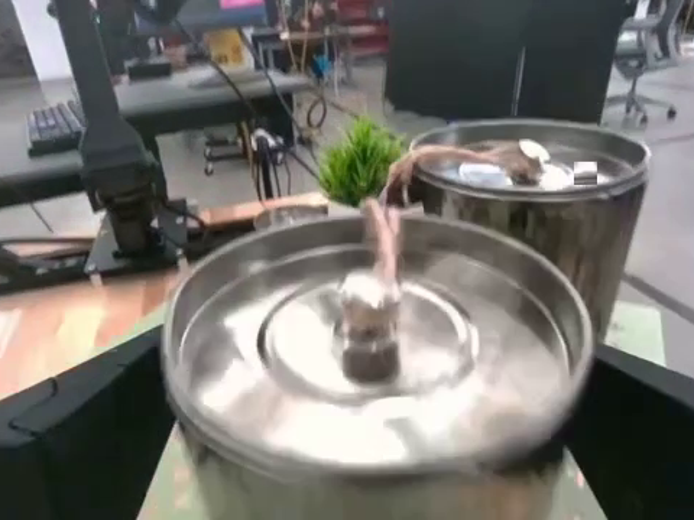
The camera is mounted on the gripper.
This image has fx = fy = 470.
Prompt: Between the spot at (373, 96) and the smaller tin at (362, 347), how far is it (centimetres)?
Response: 547.0 cm

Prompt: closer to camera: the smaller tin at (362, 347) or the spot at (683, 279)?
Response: the smaller tin at (362, 347)

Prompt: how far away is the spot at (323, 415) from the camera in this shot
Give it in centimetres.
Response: 7.6 cm

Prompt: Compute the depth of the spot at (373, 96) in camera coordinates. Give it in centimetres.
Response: 522.8 cm

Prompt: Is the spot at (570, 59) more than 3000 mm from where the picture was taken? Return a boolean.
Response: true

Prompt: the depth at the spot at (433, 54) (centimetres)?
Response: 442.2 cm

